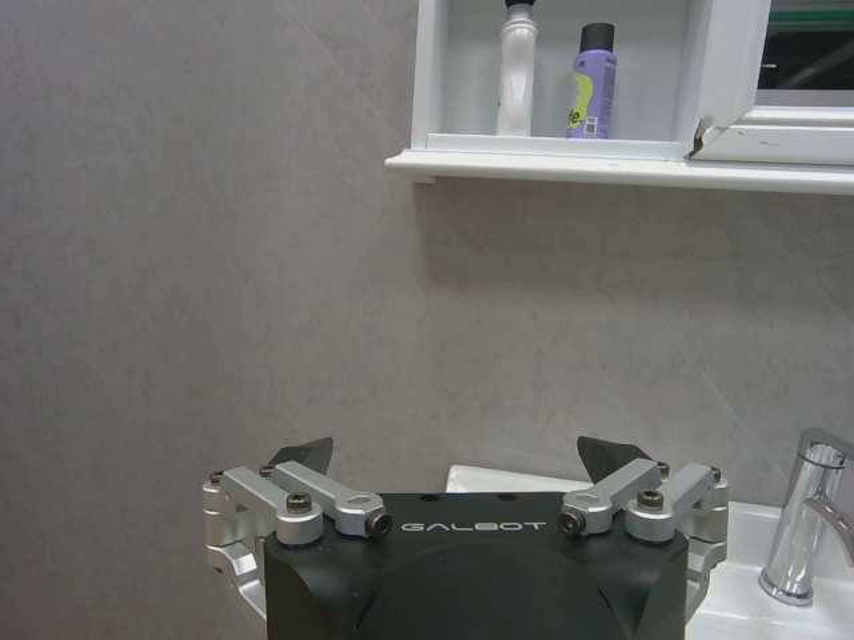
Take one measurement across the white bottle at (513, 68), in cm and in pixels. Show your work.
Physical size ~ 3.7 cm
Opposite edges: (499, 68), (533, 70)
Apparent size = sqrt((533 - 499)**2 + (70 - 68)**2) = 34 px
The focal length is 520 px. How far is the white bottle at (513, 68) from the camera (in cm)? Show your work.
Distance from the camera = focal length * physical size / apparent size = 520 * 3.7 / 34 = 56.6 cm
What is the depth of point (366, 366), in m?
0.699
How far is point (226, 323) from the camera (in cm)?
72.5
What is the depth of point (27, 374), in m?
0.789
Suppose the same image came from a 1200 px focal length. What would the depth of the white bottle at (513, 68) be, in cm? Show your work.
Distance from the camera = focal length * physical size / apparent size = 1200 * 3.7 / 34 = 130.6 cm
